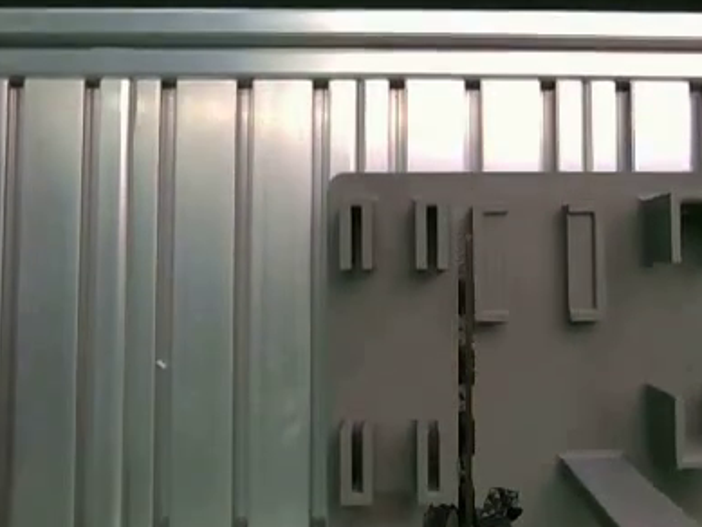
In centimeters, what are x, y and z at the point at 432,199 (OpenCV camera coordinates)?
(3.9, -3.0, 33.7)

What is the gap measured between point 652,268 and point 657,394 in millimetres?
63

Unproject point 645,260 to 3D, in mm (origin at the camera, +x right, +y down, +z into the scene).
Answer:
(149, -1, 350)

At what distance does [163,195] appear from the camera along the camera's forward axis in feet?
1.24

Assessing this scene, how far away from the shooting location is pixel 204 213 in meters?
0.38

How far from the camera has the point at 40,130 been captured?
15.02 inches

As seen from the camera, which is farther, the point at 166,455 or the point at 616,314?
the point at 166,455

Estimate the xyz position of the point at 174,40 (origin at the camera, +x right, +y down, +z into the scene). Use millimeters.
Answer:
(-92, -117, 379)

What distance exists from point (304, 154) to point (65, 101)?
12.6 centimetres

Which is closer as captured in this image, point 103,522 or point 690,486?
point 690,486

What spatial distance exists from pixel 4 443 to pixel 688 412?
0.35 metres

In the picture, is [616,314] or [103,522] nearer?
[616,314]

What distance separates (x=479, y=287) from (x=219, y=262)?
13.3 centimetres

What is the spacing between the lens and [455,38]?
367mm

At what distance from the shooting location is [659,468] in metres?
0.35

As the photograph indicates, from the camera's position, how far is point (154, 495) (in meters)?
0.38

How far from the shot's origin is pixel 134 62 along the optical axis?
378mm

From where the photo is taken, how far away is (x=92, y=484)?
0.38 m

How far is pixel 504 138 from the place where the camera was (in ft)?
1.20

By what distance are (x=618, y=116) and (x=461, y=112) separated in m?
0.08

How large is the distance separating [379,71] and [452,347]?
0.482ft
